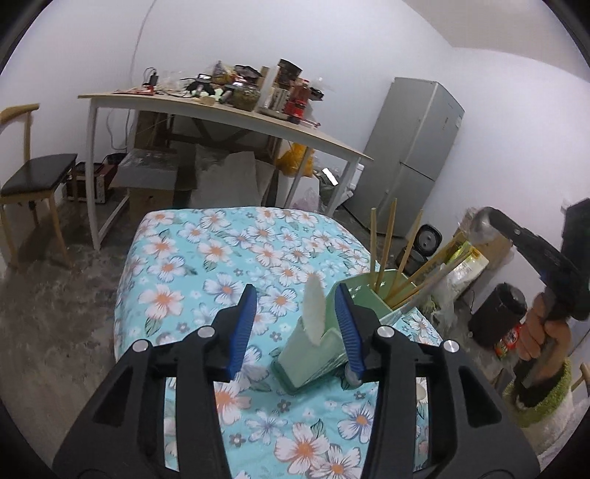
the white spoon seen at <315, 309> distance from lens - 0.181 meters
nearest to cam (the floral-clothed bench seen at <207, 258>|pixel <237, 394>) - pixel <237, 394>
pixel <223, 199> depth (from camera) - 1.252 meters
